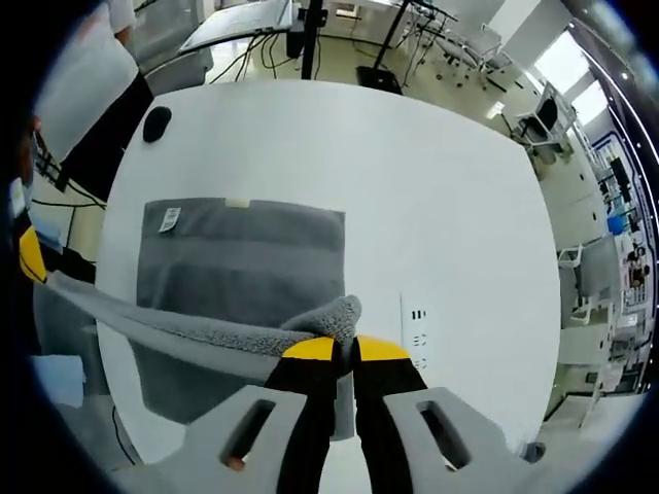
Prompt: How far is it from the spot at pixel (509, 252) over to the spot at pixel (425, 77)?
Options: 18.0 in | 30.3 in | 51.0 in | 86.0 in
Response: 86.0 in

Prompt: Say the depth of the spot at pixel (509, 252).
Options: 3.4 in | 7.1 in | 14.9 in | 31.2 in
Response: 14.9 in

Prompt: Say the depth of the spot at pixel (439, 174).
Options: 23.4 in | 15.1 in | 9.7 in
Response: 15.1 in

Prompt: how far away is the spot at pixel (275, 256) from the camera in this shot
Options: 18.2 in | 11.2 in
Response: 11.2 in

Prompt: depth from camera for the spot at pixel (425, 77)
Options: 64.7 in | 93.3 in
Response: 64.7 in

